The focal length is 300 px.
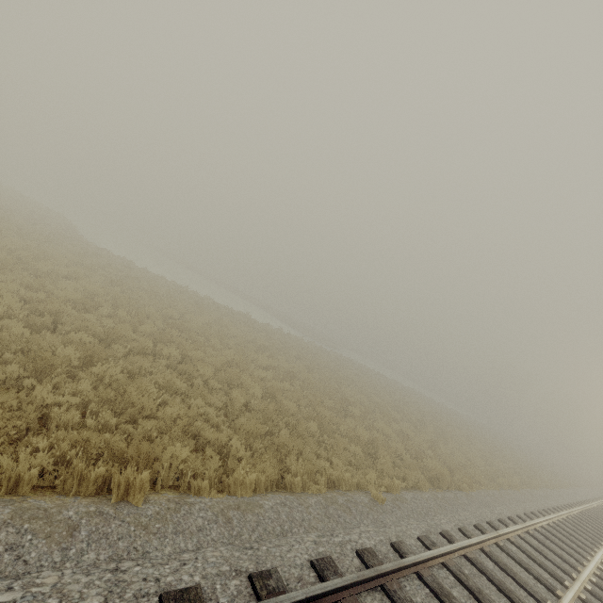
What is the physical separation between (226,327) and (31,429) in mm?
13901

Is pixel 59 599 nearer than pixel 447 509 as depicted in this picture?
Yes

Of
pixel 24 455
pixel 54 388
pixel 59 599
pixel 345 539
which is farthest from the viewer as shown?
pixel 54 388

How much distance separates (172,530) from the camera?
3.89 meters

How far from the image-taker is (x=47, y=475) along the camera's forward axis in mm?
4207

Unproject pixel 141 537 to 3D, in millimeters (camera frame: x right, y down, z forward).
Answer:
(-1914, 2829, 3613)

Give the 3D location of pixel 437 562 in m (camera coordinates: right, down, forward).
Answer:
(2.56, 4.90, 5.67)

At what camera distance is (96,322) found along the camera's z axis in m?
9.91

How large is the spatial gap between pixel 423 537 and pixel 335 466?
8.29 feet

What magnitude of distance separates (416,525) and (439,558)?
41.5 inches

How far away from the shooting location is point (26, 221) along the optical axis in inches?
773

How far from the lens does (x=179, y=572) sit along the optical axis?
10.8ft

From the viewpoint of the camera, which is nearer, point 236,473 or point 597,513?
point 236,473

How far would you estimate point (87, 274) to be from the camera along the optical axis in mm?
15234

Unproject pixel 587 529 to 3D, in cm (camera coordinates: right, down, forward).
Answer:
(1323, 1053, 1395)

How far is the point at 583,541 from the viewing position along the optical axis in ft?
38.6

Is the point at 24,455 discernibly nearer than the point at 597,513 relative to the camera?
Yes

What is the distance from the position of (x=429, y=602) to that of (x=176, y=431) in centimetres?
521

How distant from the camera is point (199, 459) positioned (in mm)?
5746

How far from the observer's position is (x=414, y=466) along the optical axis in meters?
10.9

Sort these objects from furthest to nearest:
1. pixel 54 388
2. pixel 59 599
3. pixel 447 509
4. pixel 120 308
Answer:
pixel 120 308
pixel 447 509
pixel 54 388
pixel 59 599

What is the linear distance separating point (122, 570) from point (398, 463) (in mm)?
11264
